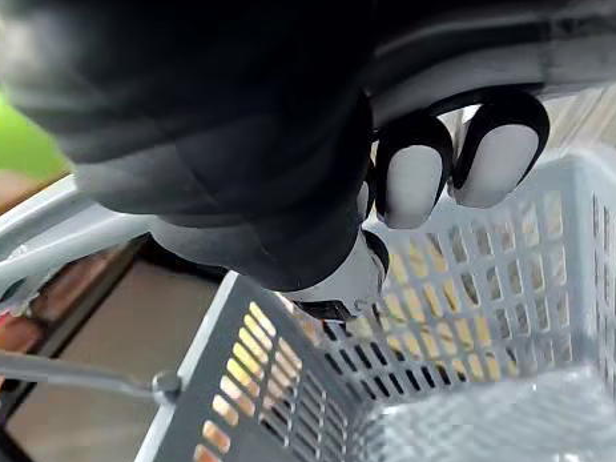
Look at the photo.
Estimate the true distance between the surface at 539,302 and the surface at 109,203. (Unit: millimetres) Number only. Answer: 315
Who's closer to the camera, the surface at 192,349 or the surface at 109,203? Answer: surface at 109,203
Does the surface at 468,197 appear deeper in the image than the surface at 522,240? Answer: No
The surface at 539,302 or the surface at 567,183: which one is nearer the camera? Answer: surface at 567,183
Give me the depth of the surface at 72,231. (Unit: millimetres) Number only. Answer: 111
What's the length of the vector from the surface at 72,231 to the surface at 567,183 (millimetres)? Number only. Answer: 267
